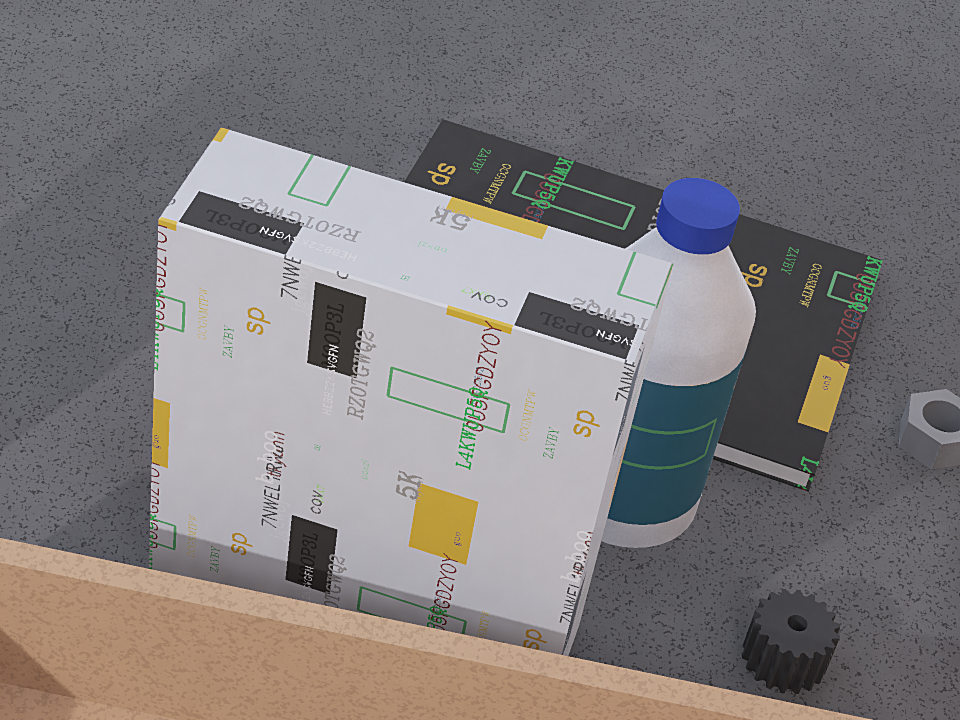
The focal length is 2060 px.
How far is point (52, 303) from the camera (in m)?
0.94
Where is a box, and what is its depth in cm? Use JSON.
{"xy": [389, 395], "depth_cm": 71.0}
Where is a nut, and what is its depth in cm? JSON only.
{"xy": [927, 437], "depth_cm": 92.8}
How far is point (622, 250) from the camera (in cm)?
70.6
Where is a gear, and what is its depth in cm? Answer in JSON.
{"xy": [790, 641], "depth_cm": 82.2}
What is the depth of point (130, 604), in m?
0.74
